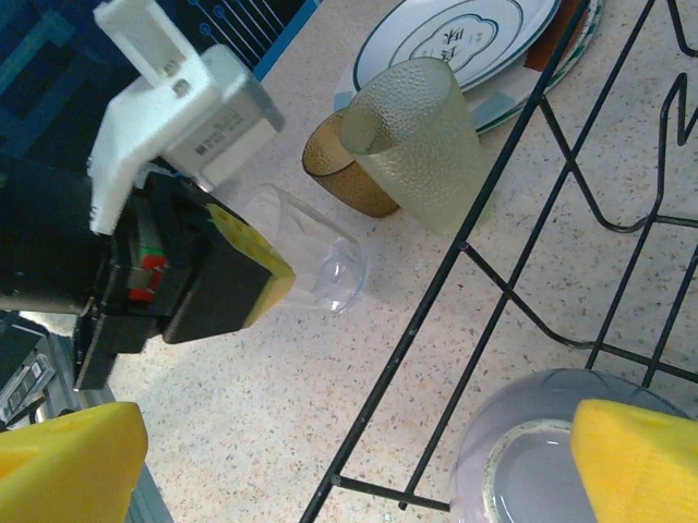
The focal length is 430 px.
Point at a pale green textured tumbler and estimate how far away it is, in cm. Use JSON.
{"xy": [404, 109], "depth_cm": 27.2}
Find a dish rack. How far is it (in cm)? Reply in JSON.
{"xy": [333, 479], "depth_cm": 16.1}
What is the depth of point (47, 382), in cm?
58.0
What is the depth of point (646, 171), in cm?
27.3
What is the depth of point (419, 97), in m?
0.263
